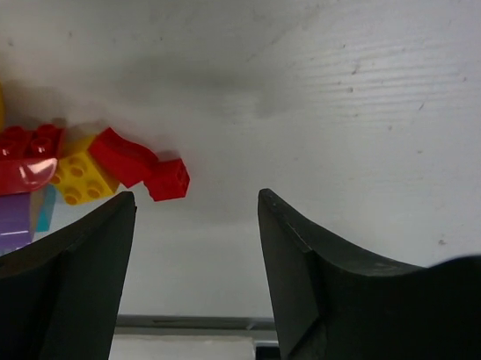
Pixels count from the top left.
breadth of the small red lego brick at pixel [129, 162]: 0.9 in.
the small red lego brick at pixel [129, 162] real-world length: 1.4 in.
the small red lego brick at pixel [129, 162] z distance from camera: 7.3 in.
